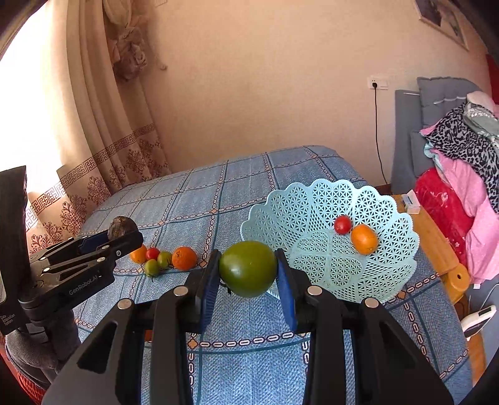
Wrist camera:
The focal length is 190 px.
the green tomato located at column 248, row 264 physical width: 0.03 m
the pale blue lattice basket located at column 297, row 217 distance from viewpoint: 0.29 m
closer: the red tomato located at column 342, row 224 or the orange fruit located at column 364, row 239: the orange fruit
the green tomato located at column 248, row 264 distance from viewpoint: 0.10 m
range the orange fruit located at column 364, row 239 to the red tomato located at column 342, row 224: 0.05 m
